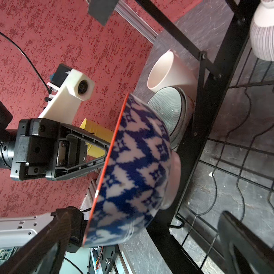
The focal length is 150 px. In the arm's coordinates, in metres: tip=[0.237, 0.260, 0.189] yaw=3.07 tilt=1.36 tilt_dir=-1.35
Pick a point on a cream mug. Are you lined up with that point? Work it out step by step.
Cream mug: pixel (170, 71)
Going straight down, the gripper lands at: (140, 221)
Gap right in the image ≈ 0.004 m
Gap up in the image ≈ 0.251 m
Image right, in the arm's axes = (cos(yaw), sin(yaw)) = (cos(3.07), sin(3.07)) = (-0.997, 0.072)
Image up, in the arm's axes = (-sin(yaw), cos(yaw)) = (-0.072, -0.997)
Move = gap right * image right + gap up * image up = 0.004 * (-0.997, 0.072) + 0.251 * (-0.072, -0.997) = (-0.022, -0.250) m
Goal = tip + move = (0.237, 0.260) + (-0.022, -0.250) = (0.215, 0.010) m
Length of the move = sqrt((-0.022)^2 + (-0.250)^2) = 0.251 m
Lined up (within 0.02 m)? 0.251 >= 0.02, so no
